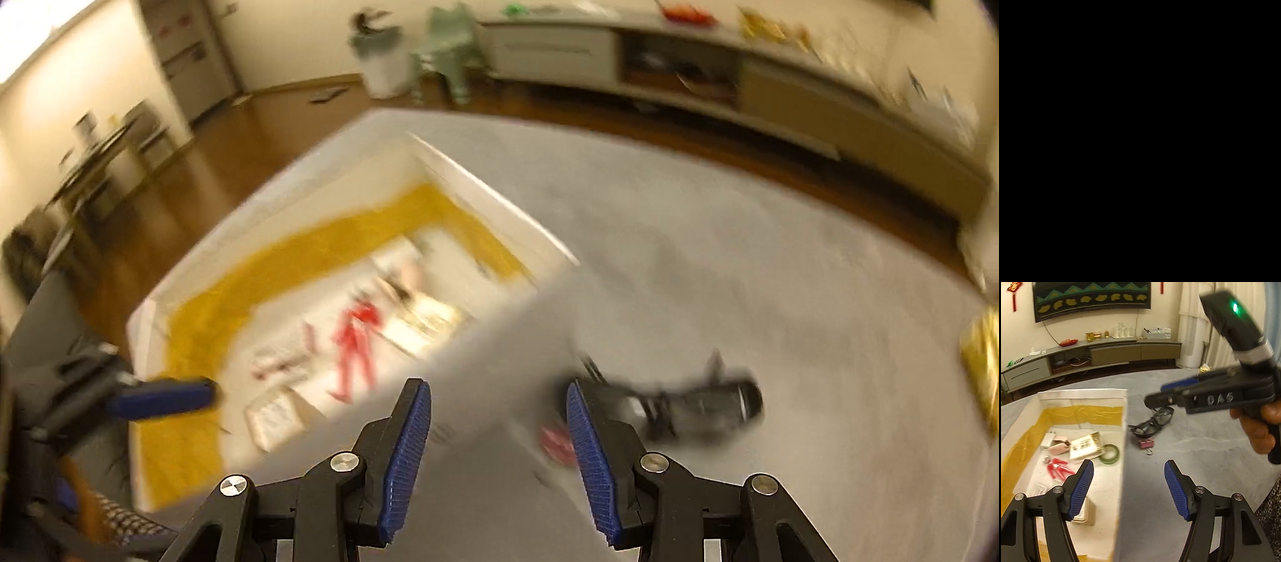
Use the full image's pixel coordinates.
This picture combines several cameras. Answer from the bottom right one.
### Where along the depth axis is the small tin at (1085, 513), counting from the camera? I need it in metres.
0.164 m

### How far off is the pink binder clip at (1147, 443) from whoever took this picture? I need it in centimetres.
32.2 cm

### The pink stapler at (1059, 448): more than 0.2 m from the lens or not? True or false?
true

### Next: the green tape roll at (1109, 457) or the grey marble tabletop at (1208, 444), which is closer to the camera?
the green tape roll

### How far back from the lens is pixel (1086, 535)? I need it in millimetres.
168 mm

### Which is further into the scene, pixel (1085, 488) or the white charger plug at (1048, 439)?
the white charger plug at (1048, 439)

